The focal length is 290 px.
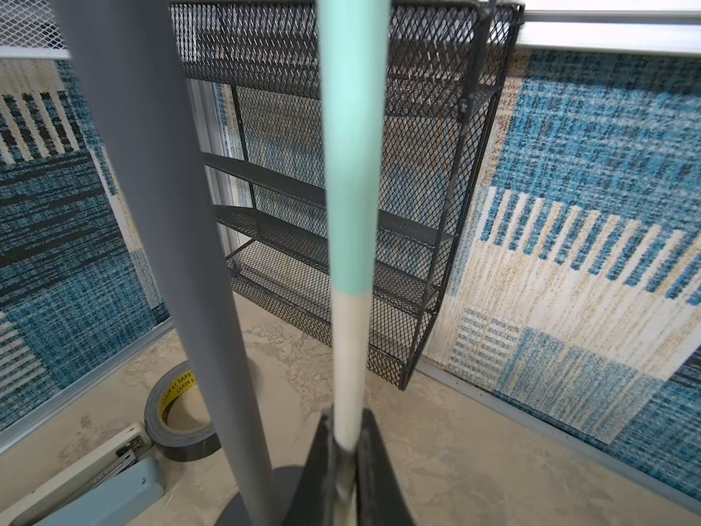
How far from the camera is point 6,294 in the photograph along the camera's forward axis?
13.28 inches

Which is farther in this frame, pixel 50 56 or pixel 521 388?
pixel 521 388

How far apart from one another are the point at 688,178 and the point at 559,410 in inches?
11.08

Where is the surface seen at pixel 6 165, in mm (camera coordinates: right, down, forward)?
(-363, -96, 304)

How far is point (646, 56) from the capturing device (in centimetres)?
21.2

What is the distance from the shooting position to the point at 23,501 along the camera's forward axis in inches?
9.87

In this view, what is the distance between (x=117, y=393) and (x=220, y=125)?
381 mm

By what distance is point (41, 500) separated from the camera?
253mm

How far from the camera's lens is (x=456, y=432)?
0.359 m

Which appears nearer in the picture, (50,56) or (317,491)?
(317,491)

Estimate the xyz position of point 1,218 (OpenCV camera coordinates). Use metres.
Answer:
(-0.379, -0.045, 0.315)

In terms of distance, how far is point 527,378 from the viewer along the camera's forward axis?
0.387 m

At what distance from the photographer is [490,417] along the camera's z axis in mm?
377

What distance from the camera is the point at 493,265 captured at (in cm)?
34.7

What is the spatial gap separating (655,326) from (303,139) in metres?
0.437

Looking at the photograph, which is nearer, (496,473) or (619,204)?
(619,204)

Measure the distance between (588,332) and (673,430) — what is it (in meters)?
0.131

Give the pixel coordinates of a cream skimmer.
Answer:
(346, 181)
